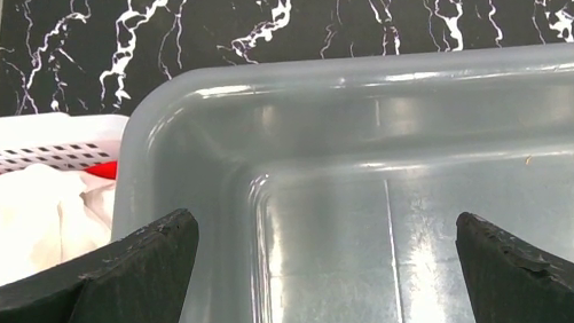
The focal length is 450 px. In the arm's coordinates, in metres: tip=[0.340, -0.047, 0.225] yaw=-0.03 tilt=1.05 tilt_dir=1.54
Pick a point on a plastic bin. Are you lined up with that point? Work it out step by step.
Plastic bin: pixel (327, 176)
Where the gripper would land if lowered straight down: (329, 235)
Offset right in the picture ≈ -0.002 m
Offset up in the picture ≈ 0.046 m
Picture right, in the arm's axes = (cos(yaw), sin(yaw)) = (cos(-0.03), sin(-0.03)) = (1.000, -0.030)
Picture up, in the arm's axes = (-sin(yaw), cos(yaw)) = (0.030, 1.000)
Move = offset right × picture right + offset up × picture up = -0.002 × (1.000, -0.030) + 0.046 × (0.030, 1.000) = (-0.001, 0.046) m
New position = tip + move = (0.340, -0.047) + (-0.001, 0.046) = (0.339, -0.001) m
Distance to move = √((-0.001)² + 0.046²) = 0.046 m
Lined up (within 0.02 m)? 0.046 ≥ 0.02, so no
